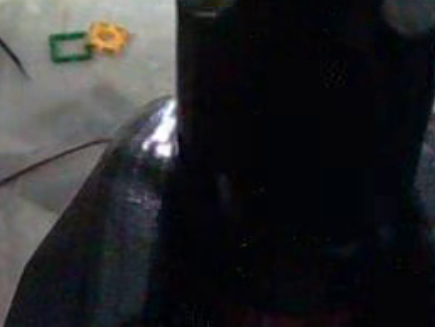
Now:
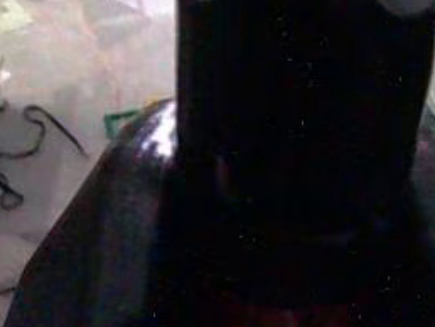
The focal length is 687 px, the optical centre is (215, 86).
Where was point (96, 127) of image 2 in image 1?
[41, 46]
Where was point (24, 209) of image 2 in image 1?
out of view
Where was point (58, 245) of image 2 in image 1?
on the gripper
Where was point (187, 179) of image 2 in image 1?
on the gripper
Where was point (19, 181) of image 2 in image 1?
out of view
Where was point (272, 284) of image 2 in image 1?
on the gripper
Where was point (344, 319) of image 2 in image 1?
on the gripper
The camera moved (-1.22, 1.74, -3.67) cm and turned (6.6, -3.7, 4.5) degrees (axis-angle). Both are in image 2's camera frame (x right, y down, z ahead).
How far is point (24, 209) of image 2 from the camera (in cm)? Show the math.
Same point in image 1: out of view, so can't triangulate
Estimated depth ~ 108.7 cm
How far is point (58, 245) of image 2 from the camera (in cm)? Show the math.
Same point in image 1: it moves with the camera, so can't triangulate
Estimated depth ~ 7.0 cm
